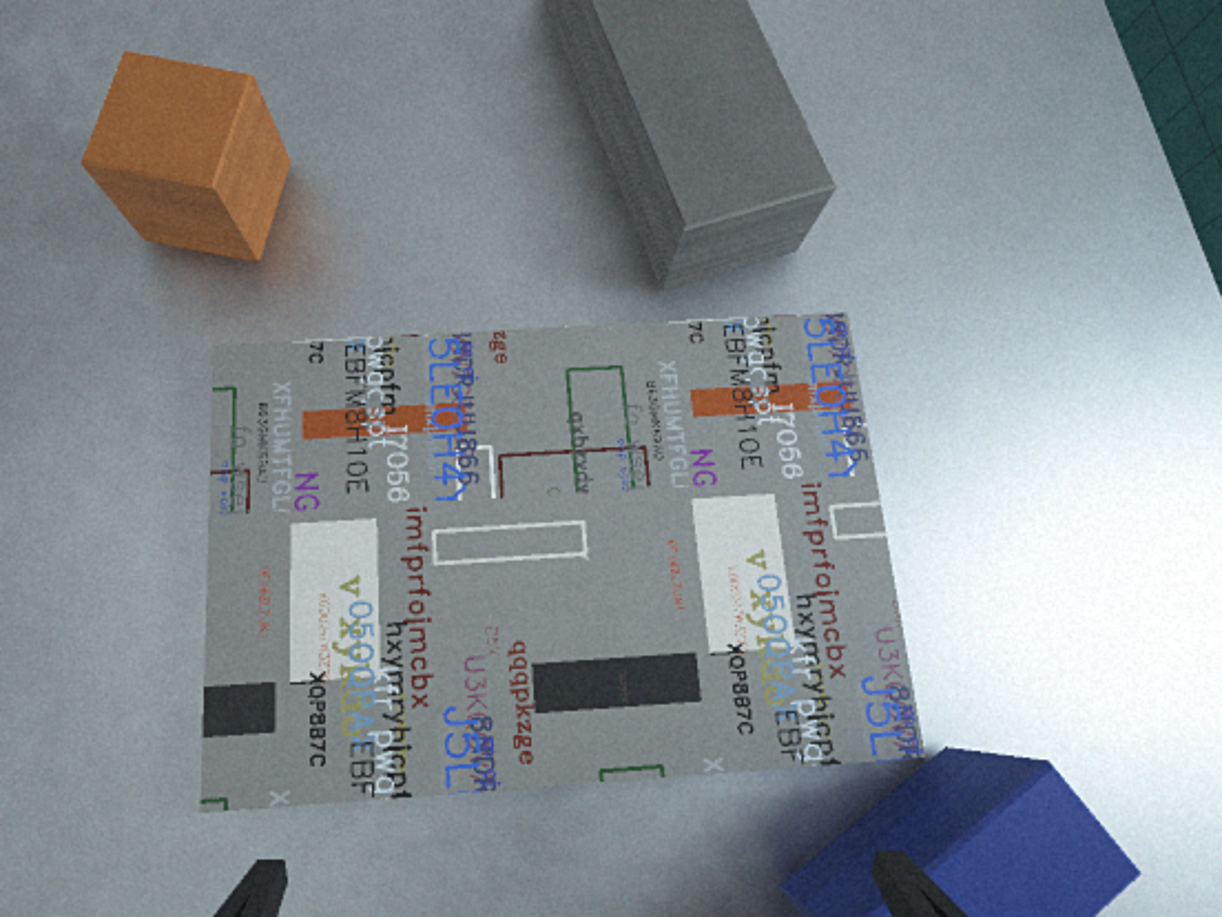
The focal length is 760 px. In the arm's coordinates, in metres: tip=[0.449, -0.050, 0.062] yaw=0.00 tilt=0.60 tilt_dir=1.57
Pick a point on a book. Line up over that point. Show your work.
Book: pixel (545, 561)
Where the gripper would land if it went straight down: (552, 784)
Gap right in the picture ≈ -0.001 m
Gap up in the picture ≈ 0.065 m
Picture right, in the arm's axes = (cos(yaw), sin(yaw)) = (cos(0.00), sin(0.00)) = (1.000, 0.000)
Picture up, in the arm's axes = (-sin(yaw), cos(yaw)) = (0.000, 1.000)
Move = gap right × picture right + gap up × picture up = -0.001 × (1.000, 0.000) + 0.065 × (0.000, 1.000) = (-0.001, 0.065) m
Goal = tip + move = (0.449, -0.050) + (-0.001, 0.065) = (0.448, 0.015) m
Distance to move = √((-0.001)² + 0.065²) = 0.065 m
Lined up before moving (within 0.02 m)? 0.065 ≥ 0.02, so no
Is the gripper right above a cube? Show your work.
Cube: pixel (189, 156)
Where the gripper would land if it went straight down: (552, 784)
Gap right in the picture ≈ -0.106 m
Gap up in the picture ≈ 0.181 m
Picture right, in the arm's axes = (cos(yaw), sin(yaw)) = (cos(0.00), sin(0.00)) = (1.000, 0.000)
Picture up, in the arm's axes = (-sin(yaw), cos(yaw)) = (0.000, 1.000)
Move = gap right × picture right + gap up × picture up = -0.106 × (1.000, 0.000) + 0.181 × (0.000, 1.000) = (-0.106, 0.181) m
Goal = tip + move = (0.449, -0.050) + (-0.106, 0.181) = (0.343, 0.131) m
Distance to move = √((-0.106)² + 0.181²) = 0.210 m
Lined up (within 0.02 m)? 0.210 ≥ 0.02, so no
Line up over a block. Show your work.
Block: pixel (979, 856)
Where the gripper would land if it went straight down: (552, 784)
Gap right in the picture ≈ 0.098 m
Gap up in the picture ≈ -0.012 m
Picture right, in the arm's axes = (cos(yaw), sin(yaw)) = (cos(0.00), sin(0.00)) = (1.000, 0.000)
Picture up, in the arm's axes = (-sin(yaw), cos(yaw)) = (0.000, 1.000)
Move = gap right × picture right + gap up × picture up = 0.098 × (1.000, 0.000) + (-0.012) × (0.000, 1.000) = (0.098, -0.012) m
Goal = tip + move = (0.449, -0.050) + (0.098, -0.012) = (0.547, -0.062) m
Distance to move = √(0.098² + (-0.012)²) = 0.099 m
Lined up before moving (within 0.02 m)? 0.099 ≥ 0.02, so no
